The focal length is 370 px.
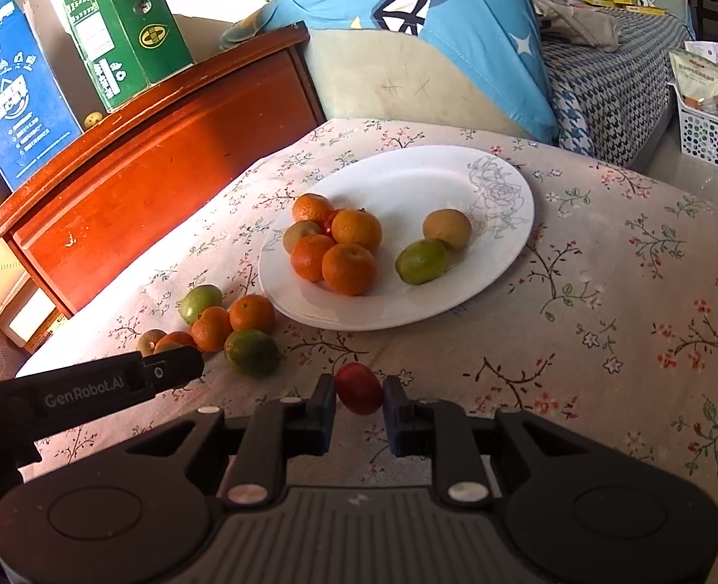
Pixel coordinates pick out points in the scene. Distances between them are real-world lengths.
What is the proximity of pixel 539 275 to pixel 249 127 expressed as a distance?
0.405 metres

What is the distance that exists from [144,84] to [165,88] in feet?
0.089

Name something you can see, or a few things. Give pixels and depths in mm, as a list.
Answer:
- small red fruit (359, 388): 133 mm
- white plate (413, 179): 304 mm

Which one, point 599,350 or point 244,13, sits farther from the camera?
point 244,13

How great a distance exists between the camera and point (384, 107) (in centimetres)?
41.4

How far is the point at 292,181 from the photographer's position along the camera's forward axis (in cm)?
39.0

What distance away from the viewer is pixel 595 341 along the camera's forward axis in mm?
159

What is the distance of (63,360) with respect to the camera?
1.004ft

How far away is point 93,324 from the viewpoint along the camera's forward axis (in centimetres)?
33.6

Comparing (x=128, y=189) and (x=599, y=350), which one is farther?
(x=128, y=189)

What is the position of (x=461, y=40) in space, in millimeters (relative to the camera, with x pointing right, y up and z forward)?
(91, 223, 269)

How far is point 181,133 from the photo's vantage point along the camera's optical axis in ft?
1.280

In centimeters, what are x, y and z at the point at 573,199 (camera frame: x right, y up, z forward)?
(15.4, 6.6, 23.1)

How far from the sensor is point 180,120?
1.251ft

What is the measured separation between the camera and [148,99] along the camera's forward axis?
1.089ft

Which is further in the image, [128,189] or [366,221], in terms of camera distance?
[128,189]

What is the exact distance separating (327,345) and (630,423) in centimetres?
16.7

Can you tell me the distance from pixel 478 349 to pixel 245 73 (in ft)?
1.415
